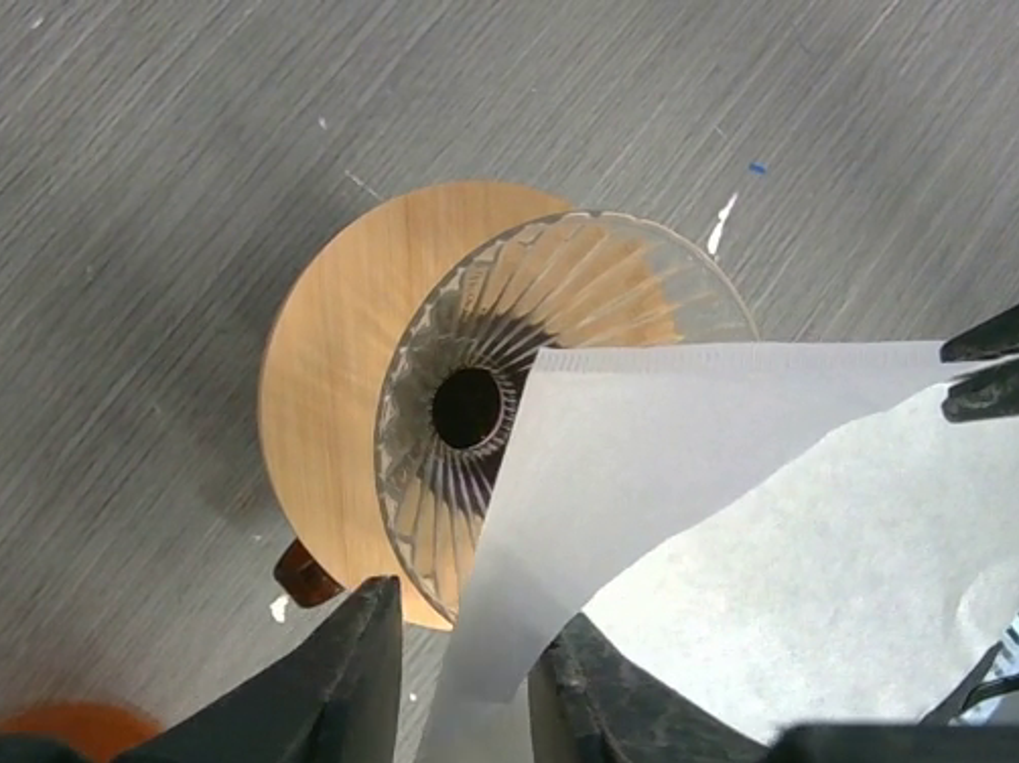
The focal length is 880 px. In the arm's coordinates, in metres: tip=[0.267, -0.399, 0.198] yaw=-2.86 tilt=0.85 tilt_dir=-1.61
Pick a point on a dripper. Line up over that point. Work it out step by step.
Dripper: pixel (589, 274)
Where the gripper would land: (459, 597)
Gap right in the image ≈ 0.064 m
Gap up in the image ≈ 0.070 m
Image right, in the arm's axes = (cos(yaw), sin(yaw)) = (cos(-2.86), sin(-2.86)) = (-0.961, -0.278)
Image up, in the arm's axes = (-sin(yaw), cos(yaw)) = (0.278, -0.961)
Move = gap right · image right + gap up · image up = 0.064 · (-0.961, -0.278) + 0.070 · (0.278, -0.961) = (-0.042, -0.085) m
Goal = tip + move = (0.267, -0.399) + (-0.042, -0.085) = (0.225, -0.484) m
Length of the move = √((-0.042)² + (-0.085)²) = 0.095 m
Lined up before moving (within 0.02 m)? 0.095 ≥ 0.02, so no
